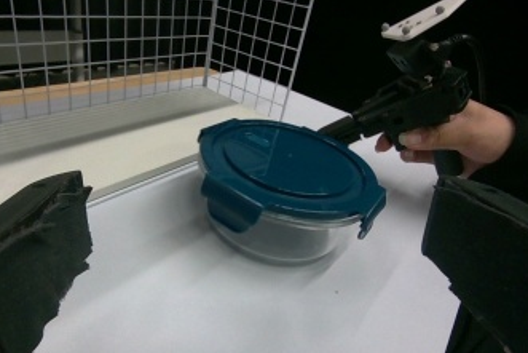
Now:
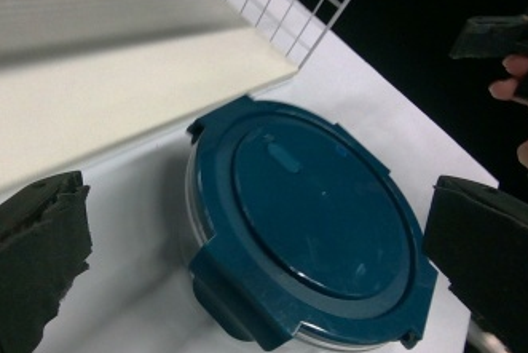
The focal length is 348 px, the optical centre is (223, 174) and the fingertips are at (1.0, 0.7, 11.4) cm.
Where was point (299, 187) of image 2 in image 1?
[271, 152]
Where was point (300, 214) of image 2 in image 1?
[273, 164]
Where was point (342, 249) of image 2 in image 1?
[306, 176]
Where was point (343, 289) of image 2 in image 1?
[307, 191]
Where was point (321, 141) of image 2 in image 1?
[283, 133]
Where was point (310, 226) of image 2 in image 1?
[281, 168]
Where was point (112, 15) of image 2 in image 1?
[136, 111]
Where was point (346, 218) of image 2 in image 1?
[310, 164]
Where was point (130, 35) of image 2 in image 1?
[149, 120]
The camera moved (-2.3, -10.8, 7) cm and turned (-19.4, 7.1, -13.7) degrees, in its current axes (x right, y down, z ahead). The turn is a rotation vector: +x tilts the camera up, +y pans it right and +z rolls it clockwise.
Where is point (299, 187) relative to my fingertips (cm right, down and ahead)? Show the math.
Match in image 1: (271, 152)
Lens distortion: small
Corrected for the turn = (271, 152) rotated by (19.4, -7.1, 13.7) degrees = (248, 36)
Parallax in y = 36 - 187 = -151 px
Pixels from centre = 36 - 174 = -138 px
Depth = (focal length * move down - pixels from centre * move ahead) / parallax = (348 * (-10.8) - (-138) * 7) / (-151) = (-3758.4 - (-966)) / (-151) = -2792.4 / (-151) = 18.5 cm
Right of the camera = (x - centre x) * depth / focal length = (299 - 223) * 18.5 / 348 = 4.0 cm
Down from the camera = (y - centre y) * depth / focal length = (187 - 174) * 18.5 / 348 = 0.7 cm
Offset = (right, down, depth) - fingertips = (4.0, 0.7, 18.5) - (1.0, 0.7, 11.4) = (3.0, 0.0, 7.1) cm
If I closed now, would that point be between the fingertips? no
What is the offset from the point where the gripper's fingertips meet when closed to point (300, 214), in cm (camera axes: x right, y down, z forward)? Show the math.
Match in image 1: (273, 164)
Lens distortion: small
Corrected for the turn = (273, 164) rotated by (19.4, -7.1, 13.7) degrees = (247, 50)
Parallax in y = 50 - 214 = -164 px
Pixels from centre = 50 - 174 = -124 px
Depth = (focal length * move down - pixels from centre * move ahead) / parallax = (348 * (-10.8) - (-124) * 7) / (-164) = (-3758.4 - (-868)) / (-164) = -2890.4 / (-164) = 17.6 cm
Right of the camera = (x - centre x) * depth / focal length = (300 - 223) * 17.6 / 348 = 3.9 cm
Down from the camera = (y - centre y) * depth / focal length = (214 - 174) * 17.6 / 348 = 2.0 cm
Offset = (right, down, depth) - fingertips = (3.9, 2.0, 17.6) - (1.0, 0.7, 11.4) = (2.9, 1.3, 6.2) cm
If I closed now, would that point be between the fingertips? no
